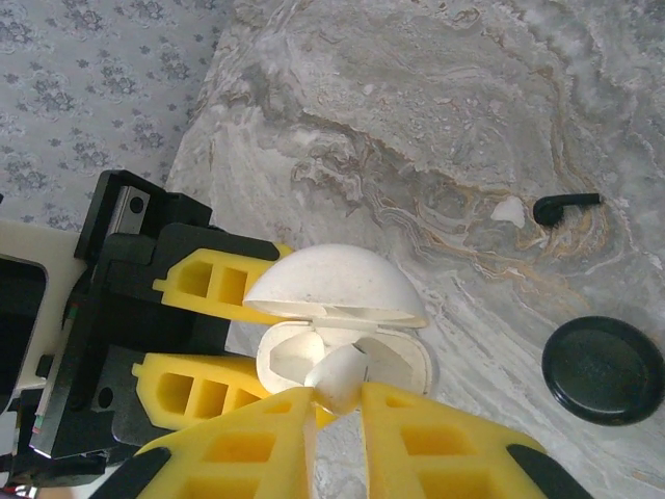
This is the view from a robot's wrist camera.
Q: Would a sideways shift to the camera's left take the gripper toward or away from the black round disc? Format: JSON
A: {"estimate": "away from"}
Q: Rotate the picture so its left edge becomes the top. Is the lid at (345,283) now below or above the black round disc? Format: JSON
A: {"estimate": "above"}
Q: Towing the black round disc and the lid away from the lens together, is the black round disc the trailing one? Format: JSON
A: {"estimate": "no"}
Q: Starting at the camera, which would the arm touch after the longer straight move, the lid or the black round disc? Format: JSON
A: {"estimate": "the black round disc"}
Q: If the image is covered over from the top downward, is the lid hidden before the black round disc? Format: JSON
A: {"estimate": "yes"}
